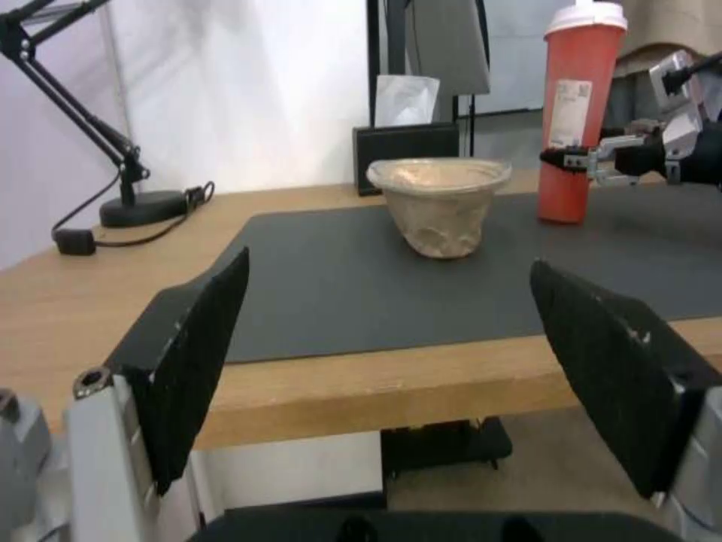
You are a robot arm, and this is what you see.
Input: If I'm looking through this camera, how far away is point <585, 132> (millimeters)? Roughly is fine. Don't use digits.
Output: Four hundred twenty-six millimetres
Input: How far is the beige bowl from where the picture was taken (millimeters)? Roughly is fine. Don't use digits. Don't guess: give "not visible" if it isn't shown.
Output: Three hundred thirty-seven millimetres
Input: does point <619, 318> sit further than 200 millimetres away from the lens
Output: No
